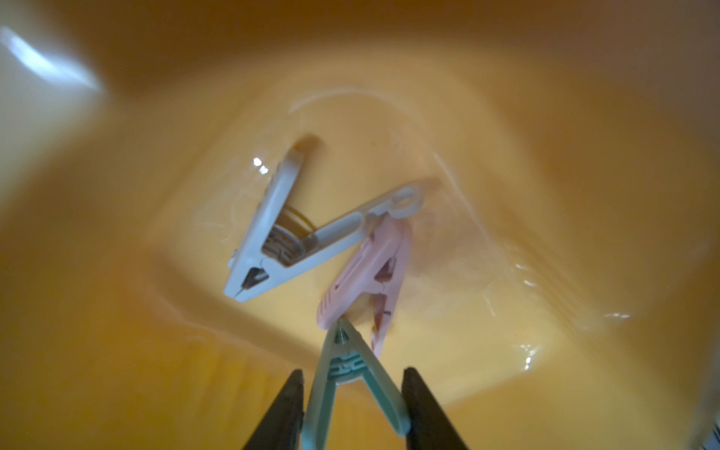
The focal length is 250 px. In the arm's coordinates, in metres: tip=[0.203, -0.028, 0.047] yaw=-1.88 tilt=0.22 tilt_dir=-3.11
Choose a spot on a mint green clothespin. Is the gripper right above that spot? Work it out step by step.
Mint green clothespin: pixel (348, 363)
Going straight down, the gripper lands at: (354, 368)
Gap right in the picture ~ -0.002 m
Gap up in the picture ~ 0.003 m
Picture right, in the arm's axes = (cos(yaw), sin(yaw)) = (cos(-1.88), sin(-1.88)) = (-0.304, -0.953)
Picture up, in the arm's axes = (-sin(yaw), cos(yaw)) = (0.953, -0.304)
Move = gap right * picture right + gap up * picture up = -0.002 * (-0.304, -0.953) + 0.003 * (0.953, -0.304) = (0.003, 0.001) m
Goal = tip + move = (0.203, -0.028) + (0.003, 0.001) = (0.206, -0.027) m
Distance to move = sqrt(0.003**2 + 0.001**2) = 0.003 m
Lined up (within 0.02 m)? 0.003 < 0.02, so yes
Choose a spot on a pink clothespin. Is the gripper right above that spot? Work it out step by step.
Pink clothespin: pixel (373, 272)
Going straight down, the gripper lands at: (354, 368)
Gap right in the picture ~ 0.009 m
Gap up in the picture ~ 0.027 m
Picture right, in the arm's axes = (cos(yaw), sin(yaw)) = (cos(-1.88), sin(-1.88)) = (-0.304, -0.953)
Picture up, in the arm's axes = (-sin(yaw), cos(yaw)) = (0.953, -0.304)
Move = gap right * picture right + gap up * picture up = 0.009 * (-0.304, -0.953) + 0.027 * (0.953, -0.304) = (0.023, -0.017) m
Goal = tip + move = (0.203, -0.028) + (0.023, -0.017) = (0.226, -0.045) m
Distance to move = sqrt(0.023**2 + (-0.017)**2) = 0.029 m
Lined up (within 0.02 m)? 0.029 >= 0.02, so no
